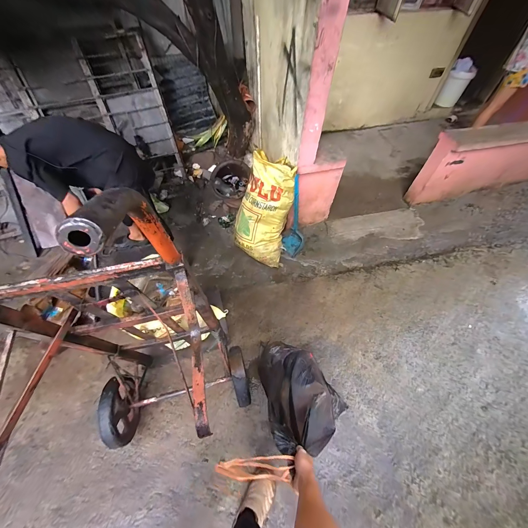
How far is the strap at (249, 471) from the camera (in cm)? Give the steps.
Endpoints: (215, 467), (293, 470)
True size: about 20.6 cm
Size in the image = sqrt((293 - 215)^2 + (470 - 467)^2) = 78 px
Focal length: about 240 px
Depth = focal length * true size / size in the image = 240 * 20.6 / 78 = 63.4 cm
